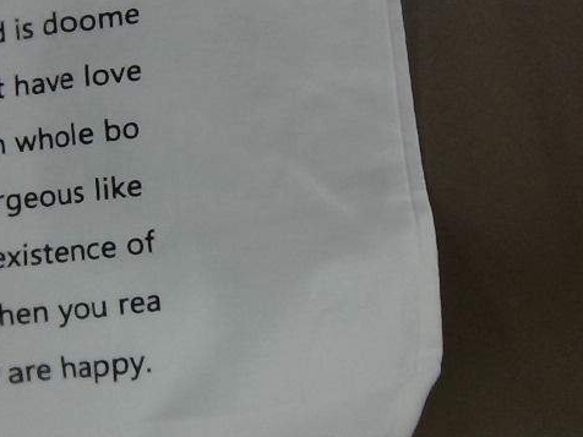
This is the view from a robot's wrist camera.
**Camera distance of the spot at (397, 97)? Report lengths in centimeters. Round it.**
21 centimeters

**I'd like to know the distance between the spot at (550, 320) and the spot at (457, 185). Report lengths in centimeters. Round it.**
6 centimeters

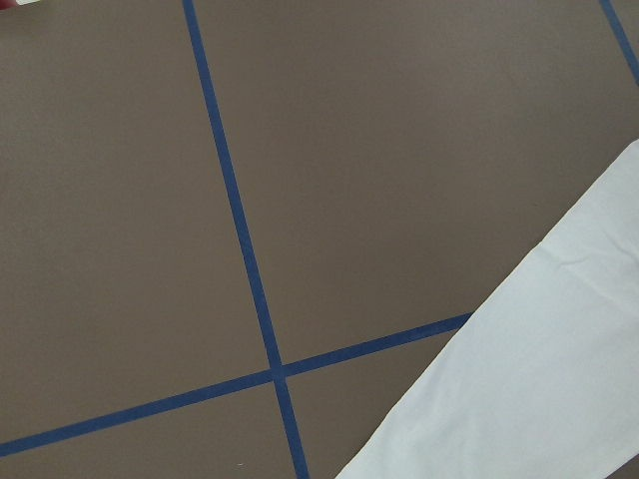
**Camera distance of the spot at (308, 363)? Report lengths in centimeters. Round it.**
38 centimeters

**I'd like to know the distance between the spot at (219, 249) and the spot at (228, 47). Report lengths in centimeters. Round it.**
20 centimeters

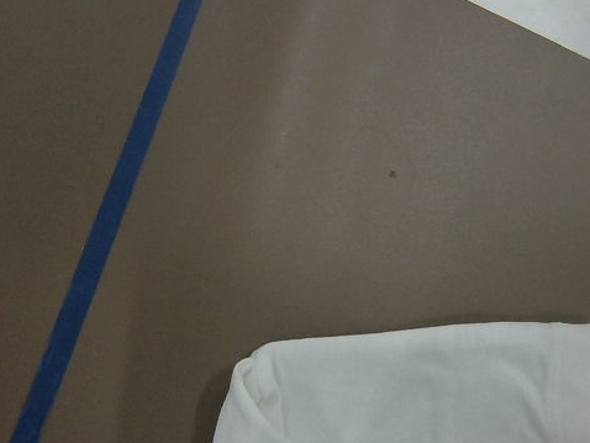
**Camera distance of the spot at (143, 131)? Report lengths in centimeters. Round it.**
25 centimeters

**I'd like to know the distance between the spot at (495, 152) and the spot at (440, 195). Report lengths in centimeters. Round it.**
4 centimeters

